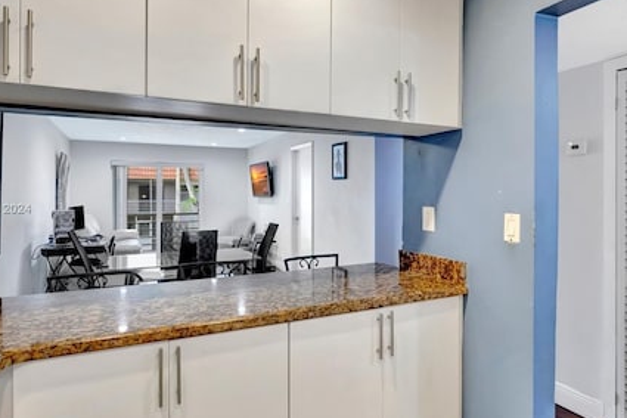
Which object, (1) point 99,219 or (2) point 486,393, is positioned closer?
(2) point 486,393

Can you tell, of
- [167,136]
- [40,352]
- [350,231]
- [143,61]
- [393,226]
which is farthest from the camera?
[167,136]

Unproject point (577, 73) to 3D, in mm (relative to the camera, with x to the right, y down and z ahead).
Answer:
(1631, -837, 2618)

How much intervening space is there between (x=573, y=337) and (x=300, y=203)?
461 centimetres

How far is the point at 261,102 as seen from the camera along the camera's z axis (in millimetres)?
1551

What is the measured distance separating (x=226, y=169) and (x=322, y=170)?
454cm

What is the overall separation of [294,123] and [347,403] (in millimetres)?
1185

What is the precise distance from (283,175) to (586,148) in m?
5.22

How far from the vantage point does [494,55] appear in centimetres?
184

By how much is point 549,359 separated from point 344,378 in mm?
834

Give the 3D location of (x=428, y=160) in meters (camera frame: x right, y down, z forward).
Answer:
(0.60, -0.25, 2.21)

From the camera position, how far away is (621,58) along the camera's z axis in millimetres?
2377

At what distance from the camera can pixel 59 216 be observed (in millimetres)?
5244

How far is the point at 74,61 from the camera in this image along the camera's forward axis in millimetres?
1281

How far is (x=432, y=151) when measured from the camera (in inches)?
85.9

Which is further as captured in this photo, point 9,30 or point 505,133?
point 505,133

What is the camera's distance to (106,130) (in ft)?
22.6

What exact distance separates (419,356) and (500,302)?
41 centimetres

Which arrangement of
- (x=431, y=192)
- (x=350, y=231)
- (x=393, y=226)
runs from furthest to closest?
(x=350, y=231) > (x=393, y=226) > (x=431, y=192)

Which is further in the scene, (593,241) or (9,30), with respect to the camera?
(593,241)

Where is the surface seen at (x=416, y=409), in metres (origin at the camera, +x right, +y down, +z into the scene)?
(0.44, 0.86, 1.81)

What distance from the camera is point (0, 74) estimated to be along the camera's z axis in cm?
120

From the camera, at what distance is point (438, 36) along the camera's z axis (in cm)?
191
